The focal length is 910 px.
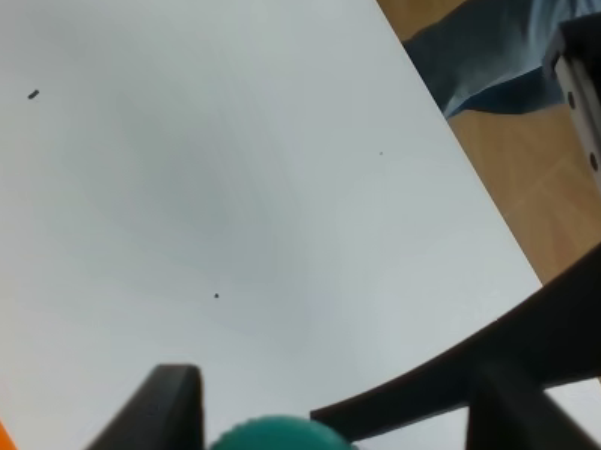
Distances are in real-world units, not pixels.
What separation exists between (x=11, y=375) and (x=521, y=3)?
83.5 cm

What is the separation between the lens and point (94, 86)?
390mm

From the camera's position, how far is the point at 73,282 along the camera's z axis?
346mm

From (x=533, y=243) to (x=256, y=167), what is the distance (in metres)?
1.99

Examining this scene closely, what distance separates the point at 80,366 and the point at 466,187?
0.33 m

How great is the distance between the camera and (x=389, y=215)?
515mm

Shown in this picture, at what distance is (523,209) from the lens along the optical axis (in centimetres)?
235.9

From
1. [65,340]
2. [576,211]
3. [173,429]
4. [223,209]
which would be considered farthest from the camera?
[576,211]

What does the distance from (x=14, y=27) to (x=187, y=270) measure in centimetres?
12.1

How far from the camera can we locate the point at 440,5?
2151 mm

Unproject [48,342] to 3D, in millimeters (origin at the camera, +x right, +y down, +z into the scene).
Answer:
(-90, 42, 330)

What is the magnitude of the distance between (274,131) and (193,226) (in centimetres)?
8.9

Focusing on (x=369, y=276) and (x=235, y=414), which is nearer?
(x=235, y=414)

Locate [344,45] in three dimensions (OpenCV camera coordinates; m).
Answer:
(0.026, -0.108, 0.547)

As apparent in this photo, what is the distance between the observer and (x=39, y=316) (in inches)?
13.04

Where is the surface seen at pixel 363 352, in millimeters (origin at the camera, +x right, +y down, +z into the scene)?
(31, 63, 454)

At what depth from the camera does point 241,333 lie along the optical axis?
1.307 ft

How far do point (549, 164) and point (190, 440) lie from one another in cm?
256.6

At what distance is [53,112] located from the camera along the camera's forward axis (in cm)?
37.0

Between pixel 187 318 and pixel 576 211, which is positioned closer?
pixel 187 318

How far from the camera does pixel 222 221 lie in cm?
41.5

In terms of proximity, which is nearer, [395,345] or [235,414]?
[235,414]

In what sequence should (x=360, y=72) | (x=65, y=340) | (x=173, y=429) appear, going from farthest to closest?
(x=360, y=72)
(x=65, y=340)
(x=173, y=429)
